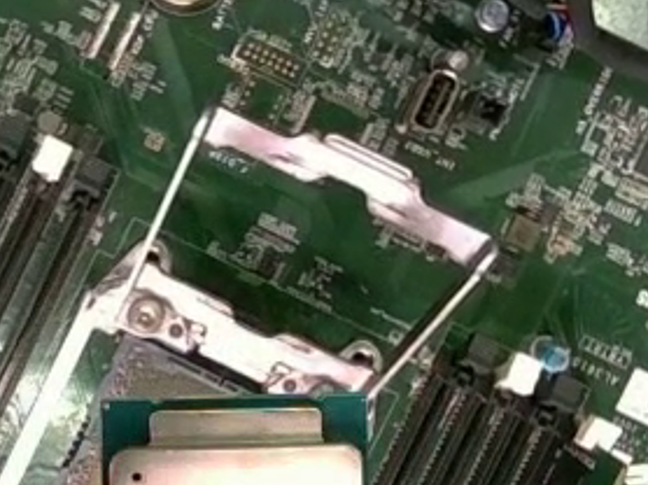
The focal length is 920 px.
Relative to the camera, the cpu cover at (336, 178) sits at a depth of 21.7 cm.
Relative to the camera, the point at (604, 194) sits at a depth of 23.1 cm.
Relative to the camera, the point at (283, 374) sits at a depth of 21.7 cm.
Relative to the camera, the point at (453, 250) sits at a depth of 22.4 cm.
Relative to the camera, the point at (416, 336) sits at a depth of 19.9 cm.
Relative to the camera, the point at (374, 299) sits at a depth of 22.6 cm.
